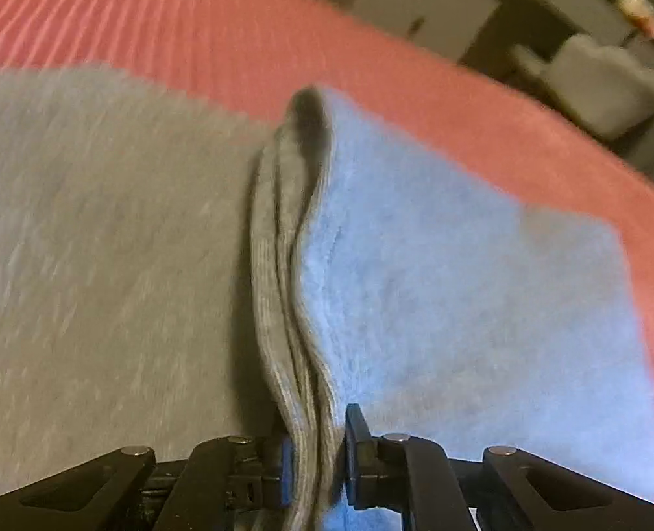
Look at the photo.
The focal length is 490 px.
From where this photo was taken, how far away is the surface at (621,114)? Answer: It's 134cm away.
At what distance from the camera does the surface at (574,32) appear? Answer: 141cm, roughly.
What's the depth to the surface at (630,54)? Answer: I'd estimate 141cm.
Is the camera more than 82cm away from the surface at (403,61)? Answer: No
I need to know: is the surface at (557,58) over 300cm from the camera? Answer: No
